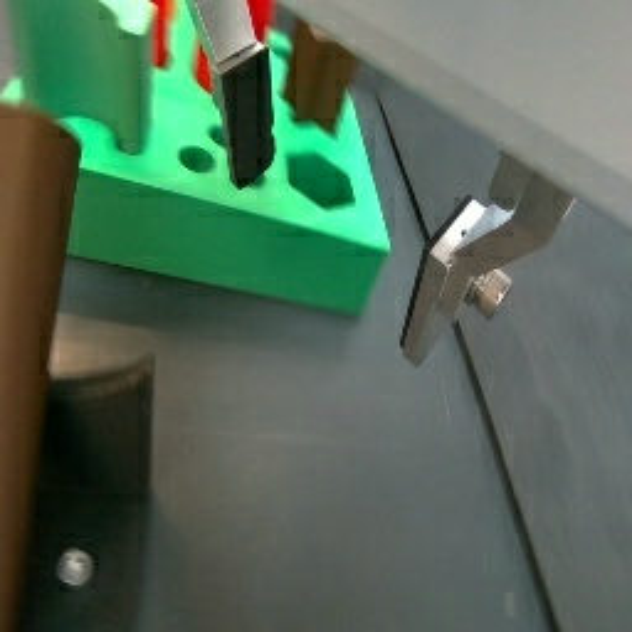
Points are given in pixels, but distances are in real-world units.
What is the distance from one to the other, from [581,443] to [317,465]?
15.7 cm

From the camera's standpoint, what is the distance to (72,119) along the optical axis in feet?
0.707

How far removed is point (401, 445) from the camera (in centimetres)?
23.4

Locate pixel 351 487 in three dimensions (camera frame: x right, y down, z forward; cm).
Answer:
(2.4, 7.0, 21.0)

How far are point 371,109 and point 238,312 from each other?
0.333 metres

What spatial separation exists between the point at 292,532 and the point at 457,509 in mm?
102

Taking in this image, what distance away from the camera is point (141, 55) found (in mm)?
192

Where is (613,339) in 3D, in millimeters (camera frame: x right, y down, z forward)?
(191, 11, 238)

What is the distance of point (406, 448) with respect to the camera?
23.5 centimetres

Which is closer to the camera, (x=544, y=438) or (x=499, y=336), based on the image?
(x=544, y=438)

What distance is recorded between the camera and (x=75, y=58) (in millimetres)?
201

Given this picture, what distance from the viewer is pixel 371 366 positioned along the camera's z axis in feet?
0.857

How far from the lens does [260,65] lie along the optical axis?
0.482 feet

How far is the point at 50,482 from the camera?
156mm

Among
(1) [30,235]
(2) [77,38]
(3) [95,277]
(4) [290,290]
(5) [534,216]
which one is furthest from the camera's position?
(4) [290,290]

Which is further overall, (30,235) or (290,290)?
(290,290)

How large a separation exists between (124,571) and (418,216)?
0.333 m

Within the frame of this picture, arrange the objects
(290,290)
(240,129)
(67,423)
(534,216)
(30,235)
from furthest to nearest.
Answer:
(290,290) > (240,129) > (67,423) > (30,235) > (534,216)

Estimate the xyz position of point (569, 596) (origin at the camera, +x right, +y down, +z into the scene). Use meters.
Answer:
(0.136, 0.110, 0.199)

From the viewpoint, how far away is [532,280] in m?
0.285

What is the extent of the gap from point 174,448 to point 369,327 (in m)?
0.148

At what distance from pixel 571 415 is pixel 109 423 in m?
0.252

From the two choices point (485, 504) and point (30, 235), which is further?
point (485, 504)
